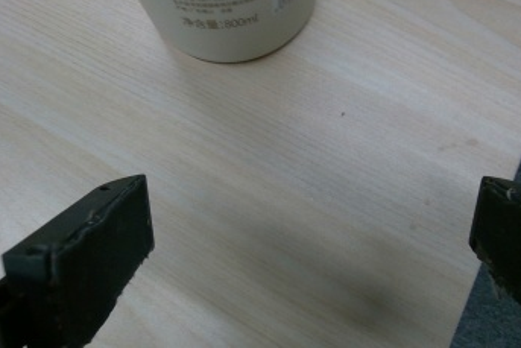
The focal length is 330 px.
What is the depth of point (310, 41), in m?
0.15
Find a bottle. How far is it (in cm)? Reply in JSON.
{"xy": [227, 22], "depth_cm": 12.1}
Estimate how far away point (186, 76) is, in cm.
14.7
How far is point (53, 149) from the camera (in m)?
0.14
